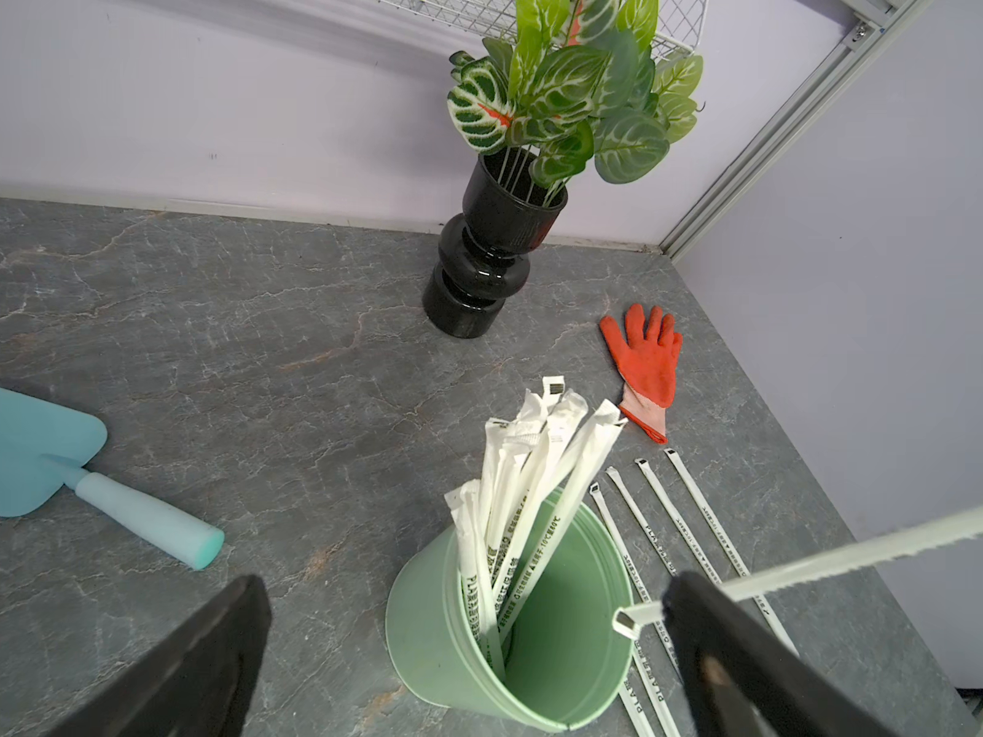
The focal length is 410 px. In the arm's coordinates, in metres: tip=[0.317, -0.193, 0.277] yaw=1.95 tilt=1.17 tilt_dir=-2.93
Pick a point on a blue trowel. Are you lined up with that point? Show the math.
Blue trowel: at (16, 447)
Going straight down, the gripper lands at: (322, 673)
Offset right in the image ~ -0.229 m
Offset up in the image ~ 0.114 m
Image right, in the arm's axes = (cos(yaw), sin(yaw)) = (cos(1.95), sin(1.95)) = (-0.370, 0.929)
Image up, in the arm's axes = (-sin(yaw), cos(yaw)) = (-0.929, -0.370)
Move = offset right * image right + offset up * image up = -0.229 * (-0.370, 0.929) + 0.114 * (-0.929, -0.370) = (-0.021, -0.255) m
Goal = tip + move = (0.317, -0.193) + (-0.021, -0.255) = (0.296, -0.448) m
Distance to move = sqrt((-0.021)**2 + (-0.255)**2) = 0.256 m
Lined up (within 0.02 m)? 0.256 >= 0.02, so no
